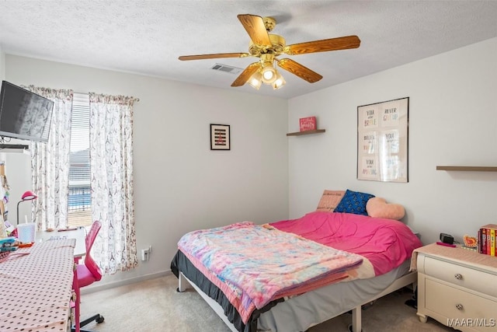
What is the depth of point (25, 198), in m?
2.332
